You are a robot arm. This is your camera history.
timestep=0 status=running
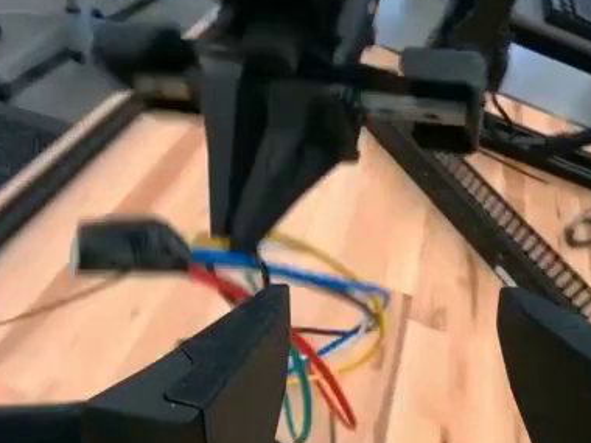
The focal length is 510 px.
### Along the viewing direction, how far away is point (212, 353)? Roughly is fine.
7 cm

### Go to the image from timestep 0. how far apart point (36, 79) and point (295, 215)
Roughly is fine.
159 cm

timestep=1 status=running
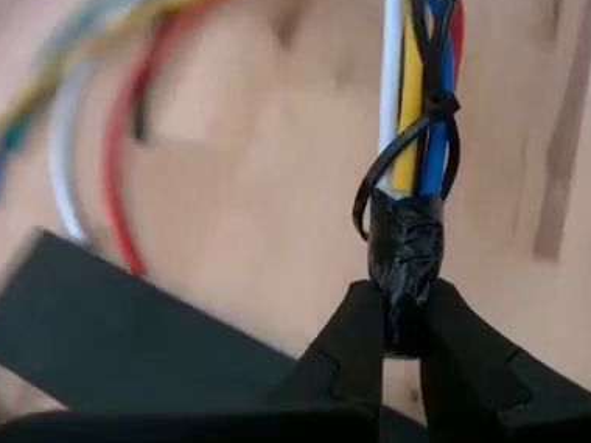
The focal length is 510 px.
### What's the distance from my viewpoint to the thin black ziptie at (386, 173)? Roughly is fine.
11 cm

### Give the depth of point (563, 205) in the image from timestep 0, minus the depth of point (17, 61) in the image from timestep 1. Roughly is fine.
40 cm

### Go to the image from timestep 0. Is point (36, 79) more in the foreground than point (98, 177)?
nope

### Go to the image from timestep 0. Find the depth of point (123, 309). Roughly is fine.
45 cm

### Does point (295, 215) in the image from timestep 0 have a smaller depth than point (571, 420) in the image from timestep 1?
nope

